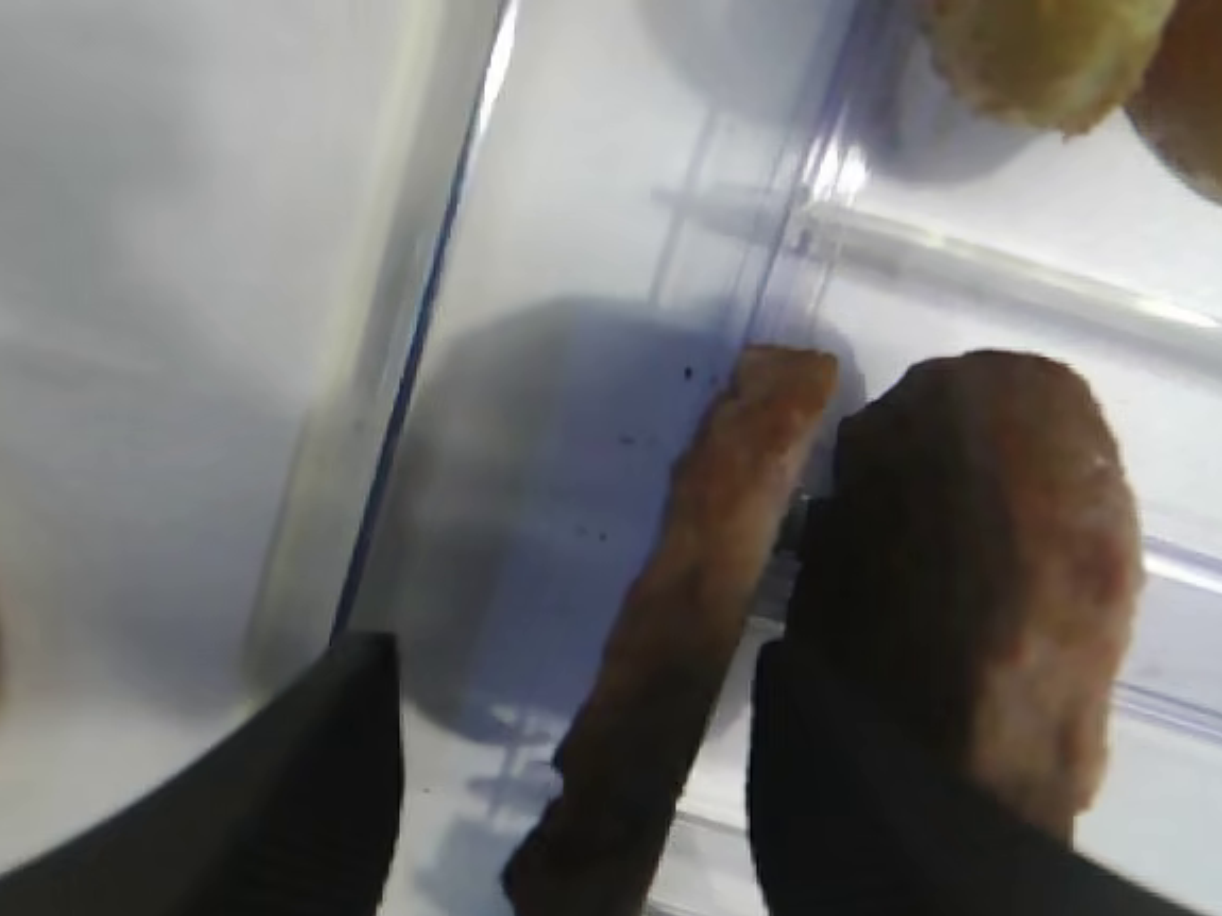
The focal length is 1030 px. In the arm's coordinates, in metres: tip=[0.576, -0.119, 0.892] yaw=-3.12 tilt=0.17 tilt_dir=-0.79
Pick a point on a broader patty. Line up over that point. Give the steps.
Broader patty: pixel (989, 577)
Where the gripper would land: (586, 690)
Error right in the image ≈ 0.044 m
Error up in the image ≈ 0.016 m
Image right, in the arm's axes = (cos(yaw), sin(yaw)) = (cos(-3.12), sin(-3.12)) = (-1.000, -0.022)
Image up, in the arm's axes = (-sin(yaw), cos(yaw)) = (0.022, -1.000)
Move = error right * image right + error up * image up = 0.044 * (-1.000, -0.022) + 0.016 * (0.022, -1.000) = (-0.044, -0.017) m
Target = tip + move = (0.576, -0.119) + (-0.044, -0.017) = (0.532, -0.136) m
Length of the move = sqrt((-0.044)^2 + (-0.017)^2) = 0.047 m
Lined up before the move (within 0.02 m)? 0.047 >= 0.02, so no
